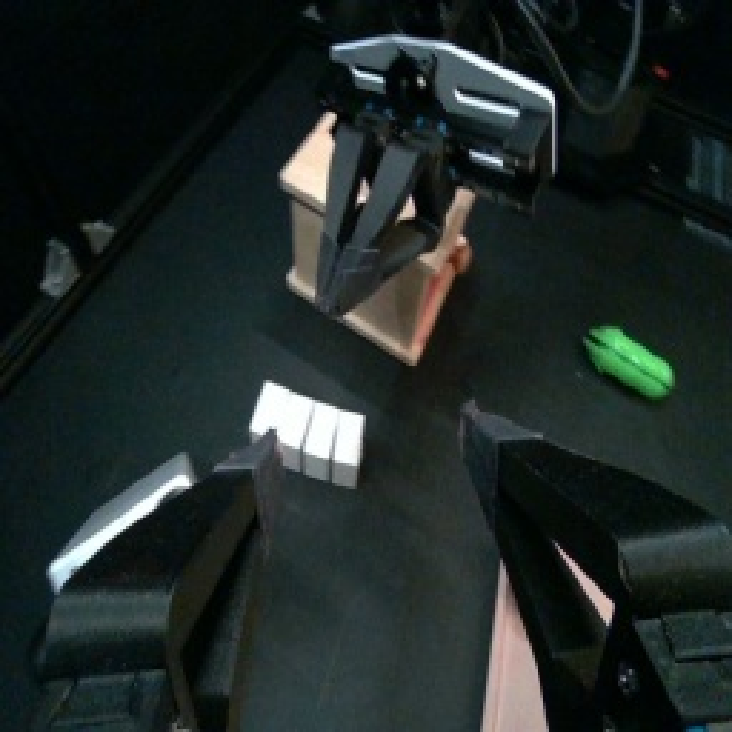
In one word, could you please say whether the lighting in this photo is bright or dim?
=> Dim
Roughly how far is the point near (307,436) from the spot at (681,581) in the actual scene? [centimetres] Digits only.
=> 31
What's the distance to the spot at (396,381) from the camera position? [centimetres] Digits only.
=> 43
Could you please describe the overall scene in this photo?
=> A pair of dark gripper fingers reaches over a black surface holding a row of small white blocks, a bright green object and a light wooden box-like item. Another robot gripper hangs over the wooden item in the background. Parts of a white object and a pale pink object are also visible near the gripper in the foreground.
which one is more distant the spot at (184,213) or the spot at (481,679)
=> spot at (184,213)
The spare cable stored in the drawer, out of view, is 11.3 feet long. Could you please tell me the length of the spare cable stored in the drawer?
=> 11.3 feet
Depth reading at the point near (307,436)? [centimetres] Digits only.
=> 36
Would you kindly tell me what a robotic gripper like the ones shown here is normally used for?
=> It is normally used for grasping and moving objects.
